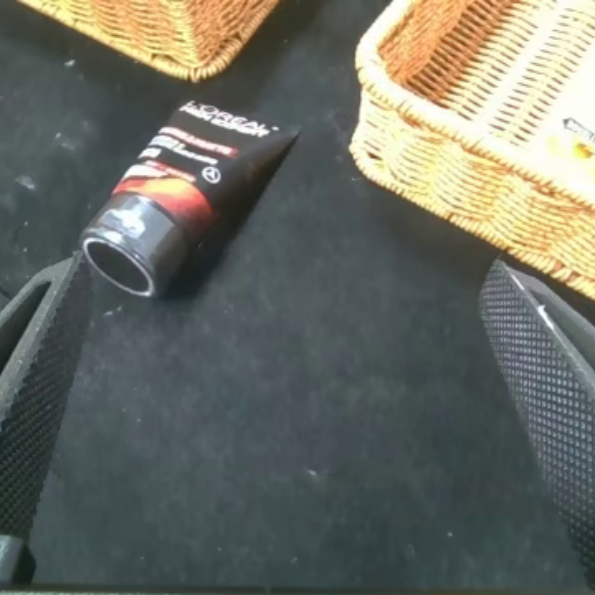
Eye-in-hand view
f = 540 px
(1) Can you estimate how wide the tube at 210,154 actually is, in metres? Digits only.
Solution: 0.053
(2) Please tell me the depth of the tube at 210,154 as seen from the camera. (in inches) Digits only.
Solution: 11.1
